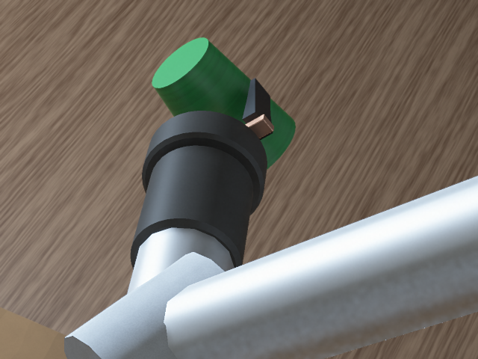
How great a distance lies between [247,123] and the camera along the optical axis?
73.8 centimetres

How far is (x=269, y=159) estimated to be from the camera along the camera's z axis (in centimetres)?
78.7

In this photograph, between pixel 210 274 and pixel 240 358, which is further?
pixel 210 274

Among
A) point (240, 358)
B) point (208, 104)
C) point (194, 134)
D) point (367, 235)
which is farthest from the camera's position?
point (208, 104)

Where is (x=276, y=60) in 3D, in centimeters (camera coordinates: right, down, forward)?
(9.3, -29.1, 278.3)

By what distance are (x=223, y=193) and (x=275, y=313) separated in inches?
5.95

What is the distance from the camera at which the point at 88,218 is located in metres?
2.45

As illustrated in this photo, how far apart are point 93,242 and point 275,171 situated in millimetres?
436

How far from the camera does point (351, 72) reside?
2.75 metres

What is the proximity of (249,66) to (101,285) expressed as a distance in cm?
73.4

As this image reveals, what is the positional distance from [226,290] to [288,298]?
0.04 meters

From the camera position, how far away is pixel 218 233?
2.143ft

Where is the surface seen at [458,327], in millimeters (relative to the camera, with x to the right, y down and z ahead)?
(432, 291, 2225)

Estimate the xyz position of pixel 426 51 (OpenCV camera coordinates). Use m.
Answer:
(0.463, -0.316, 2.792)

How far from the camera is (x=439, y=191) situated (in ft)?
1.69

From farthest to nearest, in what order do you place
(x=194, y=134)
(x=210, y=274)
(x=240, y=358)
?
(x=194, y=134) → (x=210, y=274) → (x=240, y=358)

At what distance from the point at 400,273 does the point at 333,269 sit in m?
0.04

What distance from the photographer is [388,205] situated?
2.45m

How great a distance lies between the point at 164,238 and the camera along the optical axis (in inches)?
25.47

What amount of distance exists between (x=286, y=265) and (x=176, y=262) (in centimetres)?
9.3

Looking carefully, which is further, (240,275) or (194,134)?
(194,134)

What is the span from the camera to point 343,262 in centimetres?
52.2
